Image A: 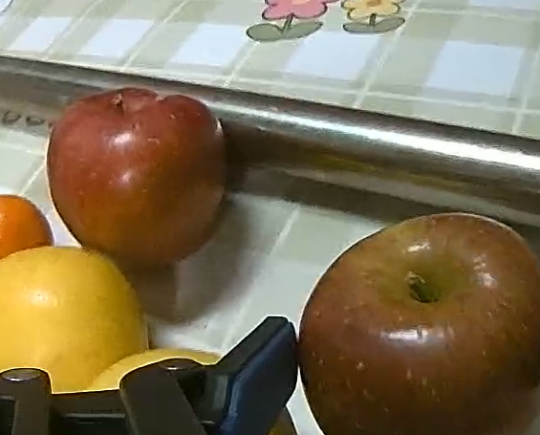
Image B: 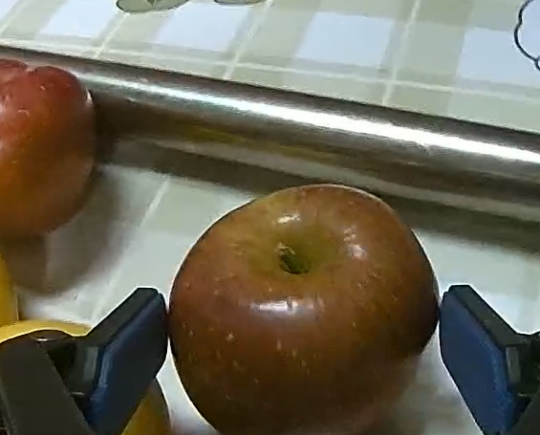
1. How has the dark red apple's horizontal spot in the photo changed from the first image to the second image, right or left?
left
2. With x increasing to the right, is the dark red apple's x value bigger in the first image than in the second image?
yes
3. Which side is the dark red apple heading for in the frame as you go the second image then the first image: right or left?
right
